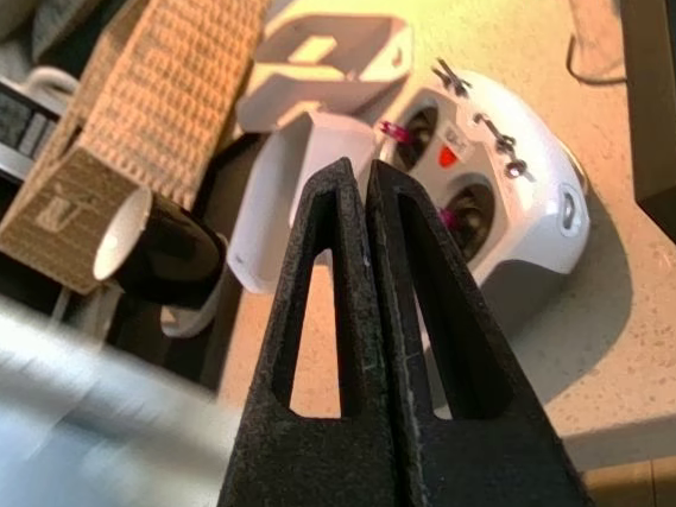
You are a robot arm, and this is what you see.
i need the depth for the surface at (222, 331)
A rough figure will do.

About 675 mm.

Based on this photo, what's the distance between the surface at (631, 502) and the surface at (222, 331)? A rough figure will do.

About 916 mm.

At what distance from the camera does the surface at (537, 171) appear? A rough figure will do.

About 375 mm.

How far away from the viewer does the surface at (500, 163) sit? A rough figure will do.

About 386 mm.

Order the surface at (631, 502) and the surface at (241, 78) by distance to the camera: which is closest?

The surface at (241, 78).

Taking the surface at (311, 398) as the reference, how far behind it is the surface at (182, 241) in depth? A rough figure will do.

About 147 mm.

